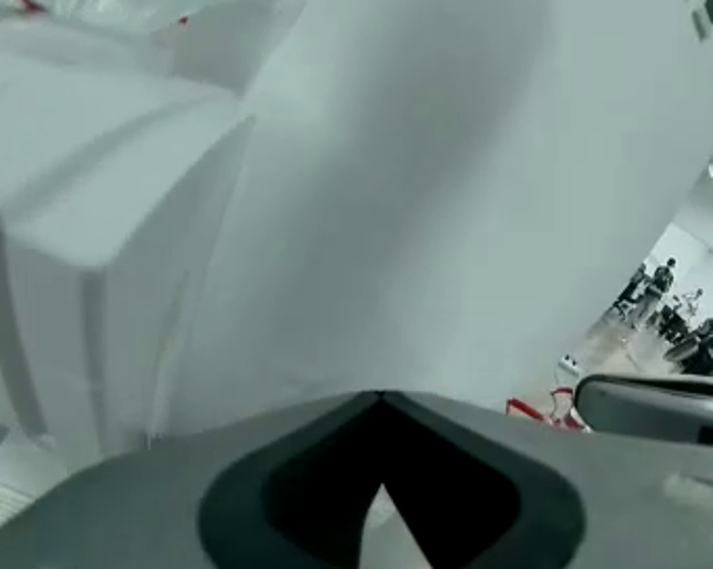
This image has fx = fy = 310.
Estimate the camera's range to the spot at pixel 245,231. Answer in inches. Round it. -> 15 inches.
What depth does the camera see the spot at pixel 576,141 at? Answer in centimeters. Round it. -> 39 centimeters.
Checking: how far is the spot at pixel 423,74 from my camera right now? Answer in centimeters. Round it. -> 30 centimeters.
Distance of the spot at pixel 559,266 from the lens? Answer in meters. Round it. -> 0.56 meters.
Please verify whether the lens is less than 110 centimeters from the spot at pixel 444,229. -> Yes.
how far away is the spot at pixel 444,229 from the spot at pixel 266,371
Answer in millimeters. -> 383 millimeters.
